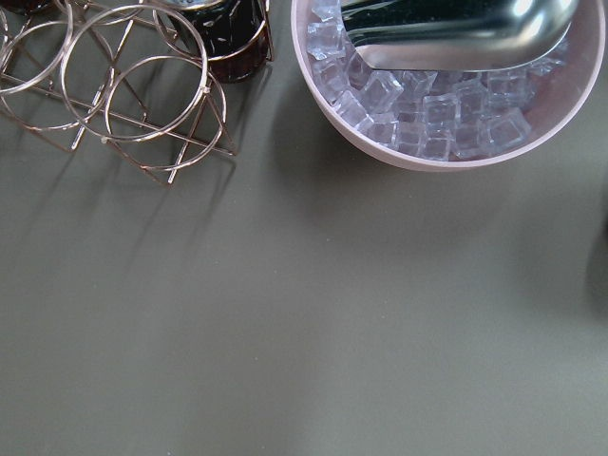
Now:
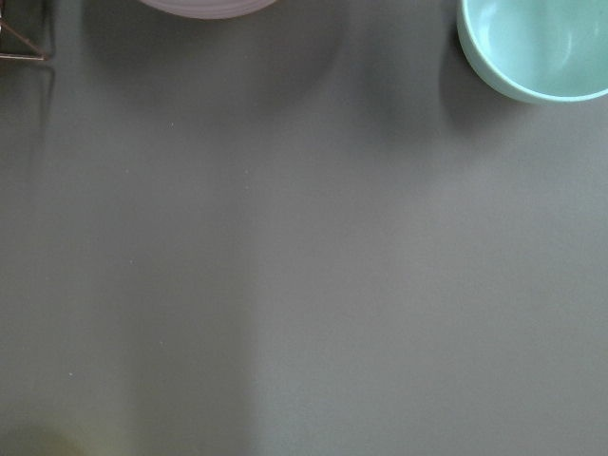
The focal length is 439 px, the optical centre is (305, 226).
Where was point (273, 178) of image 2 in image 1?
[407, 316]
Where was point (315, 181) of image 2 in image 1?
[447, 330]
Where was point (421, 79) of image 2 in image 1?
[568, 260]
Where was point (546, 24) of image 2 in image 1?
out of view
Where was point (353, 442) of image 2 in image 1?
out of view
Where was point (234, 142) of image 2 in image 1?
[379, 272]
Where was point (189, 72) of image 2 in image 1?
[354, 198]
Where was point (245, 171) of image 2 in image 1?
[383, 302]
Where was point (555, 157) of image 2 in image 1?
out of view
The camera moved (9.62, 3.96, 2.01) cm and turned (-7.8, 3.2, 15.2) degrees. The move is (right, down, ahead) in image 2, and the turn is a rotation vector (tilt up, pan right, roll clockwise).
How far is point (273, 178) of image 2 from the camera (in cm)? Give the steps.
In image 1: (407, 316)
Lens distortion: small
With the camera's turn undone = (407, 316) rotated by (7.8, -3.2, -15.2) degrees = (392, 229)
Parallax in x = 392 - 273 = 119 px
Pixels from centre = 392 - 305 = 87 px
Depth = (focal length × move right - pixels from centre × move ahead) / parallax = (439 × 9.62 - 87 × 2.01) / 119 = (4223.18 - 174.87) / 119 = 4048.31 / 119 = 34.0 cm
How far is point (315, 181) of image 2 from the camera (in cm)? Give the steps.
In image 1: (447, 330)
Lens distortion: small
With the camera's turn undone = (447, 330) rotated by (7.8, -3.2, -15.2) degrees = (432, 232)
Parallax in x = 432 - 315 = 117 px
Pixels from centre = 432 - 305 = 127 px
Depth = (focal length × move right - pixels from centre × move ahead) / parallax = (439 × 9.62 - 127 × 2.01) / 117 = (4223.18 - 255.27) / 117 = 3967.91 / 117 = 33.9 cm
